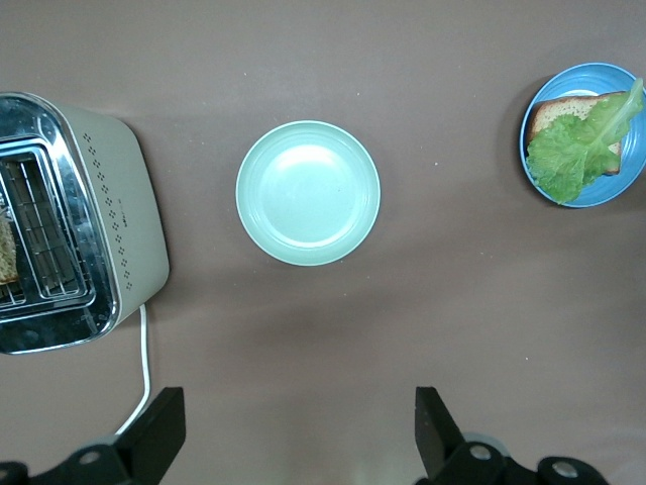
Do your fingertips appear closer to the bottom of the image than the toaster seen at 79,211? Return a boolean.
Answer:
true
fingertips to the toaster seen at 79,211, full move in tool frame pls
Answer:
left by 22.5 centimetres; up by 7.7 centimetres; forward by 21.1 centimetres
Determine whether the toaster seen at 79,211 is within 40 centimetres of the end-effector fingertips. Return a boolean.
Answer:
true
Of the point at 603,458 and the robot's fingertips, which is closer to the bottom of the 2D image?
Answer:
the point at 603,458
